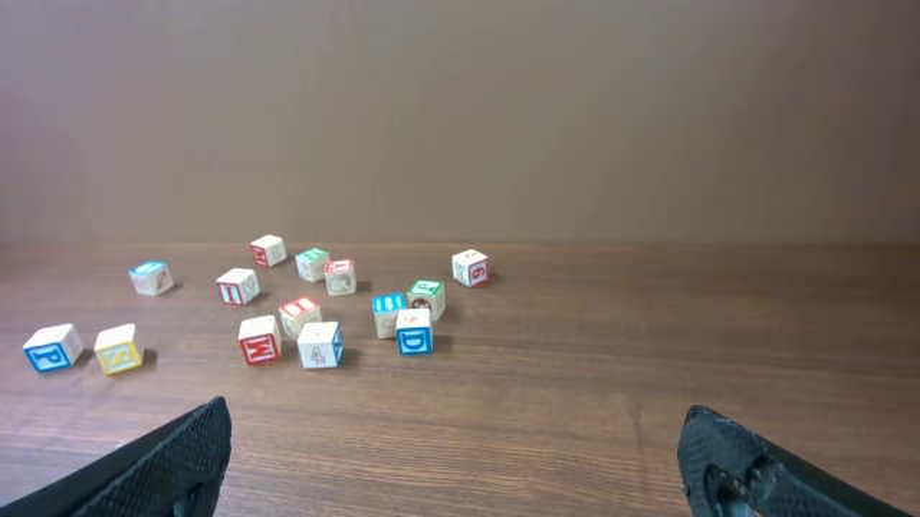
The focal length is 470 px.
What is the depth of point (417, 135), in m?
0.59
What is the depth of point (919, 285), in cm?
47.9
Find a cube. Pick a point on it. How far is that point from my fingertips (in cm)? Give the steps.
Where the fingertips would meet: pixel (454, 427), depth ≈ 9.5 cm
Cube: pixel (52, 346), depth ≈ 42.7 cm
Forward = object depth − fingertip depth = 42.7 − 9.5 = 33.2 cm
Right of the fingertips ≈ -37.3 cm
Down from the fingertips ≈ 4.9 cm
Straight-line distance = √(forward² + right² + down²) = √(33.2² + (-37.3)² + 4.9²) = 50.2 cm
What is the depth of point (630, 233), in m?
0.61
